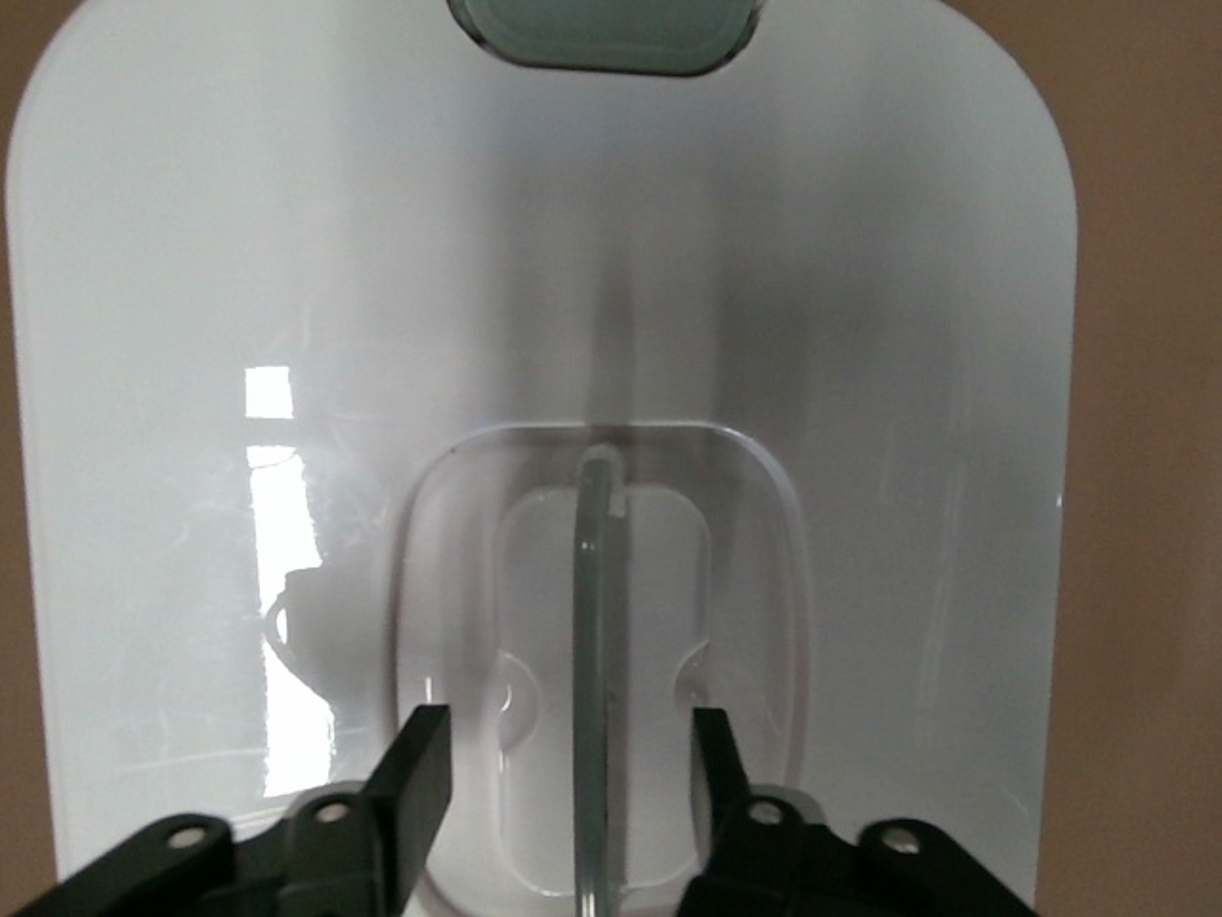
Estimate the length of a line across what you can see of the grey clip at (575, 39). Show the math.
Physical size ≈ 5.9 cm
Endpoints: (472, 39), (751, 39)
Size in the image = 751 - 472 = 279 px
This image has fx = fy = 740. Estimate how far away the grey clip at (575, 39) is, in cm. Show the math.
Depth = focal length * physical size / size in the image = 740 * 5.9 / 279 = 15.6 cm
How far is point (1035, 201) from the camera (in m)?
0.174
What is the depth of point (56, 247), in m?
0.144
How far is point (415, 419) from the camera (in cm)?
15.9
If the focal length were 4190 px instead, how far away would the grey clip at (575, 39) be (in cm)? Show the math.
Depth = focal length * physical size / size in the image = 4190 * 5.9 / 279 = 88.6 cm
